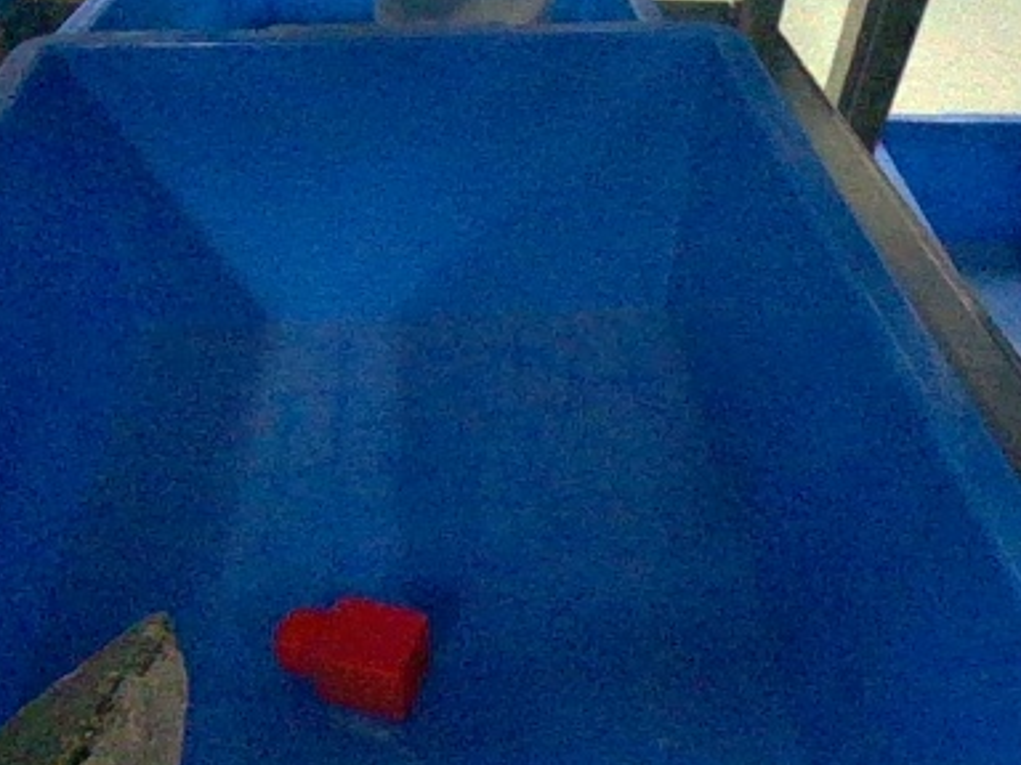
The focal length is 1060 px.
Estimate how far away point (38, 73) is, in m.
0.50
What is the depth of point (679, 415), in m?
0.58
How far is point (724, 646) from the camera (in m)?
0.46
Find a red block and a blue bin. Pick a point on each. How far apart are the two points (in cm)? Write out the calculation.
Red block: pixel (362, 649), depth ≈ 41.1 cm
Blue bin: pixel (509, 336), depth ≈ 62.5 cm
Gap in the image plane ≈ 14.7 cm
Depth gap = 62.5 - 41.1 = 21.4 cm
Total distance = √(gap in the image plane² + depth gap²) = √(14.7² + 21.4²) = 26.0 cm
